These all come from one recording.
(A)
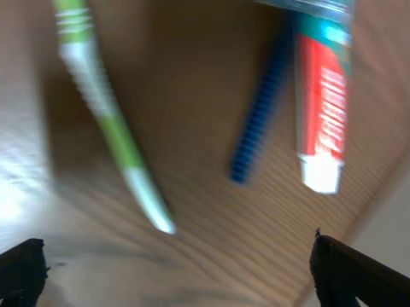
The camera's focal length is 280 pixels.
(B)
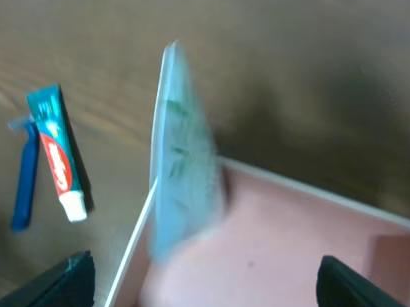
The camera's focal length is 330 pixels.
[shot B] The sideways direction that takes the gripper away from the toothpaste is right.
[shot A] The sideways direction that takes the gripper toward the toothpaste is right.
